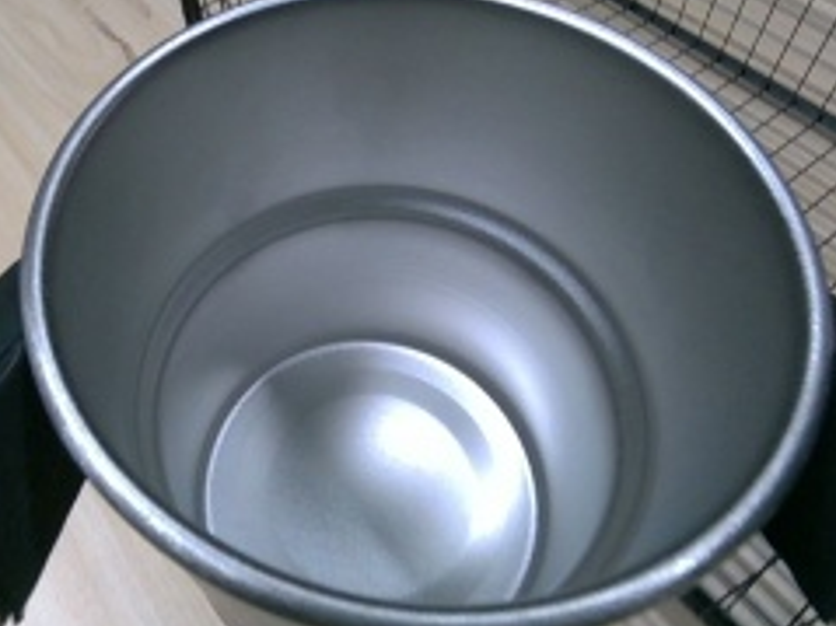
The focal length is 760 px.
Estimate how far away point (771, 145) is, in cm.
32.2
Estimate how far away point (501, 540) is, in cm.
10.6
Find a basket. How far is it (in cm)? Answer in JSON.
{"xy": [799, 15], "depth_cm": 37.1}
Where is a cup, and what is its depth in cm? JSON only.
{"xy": [418, 330], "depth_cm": 12.1}
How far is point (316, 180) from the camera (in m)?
0.103
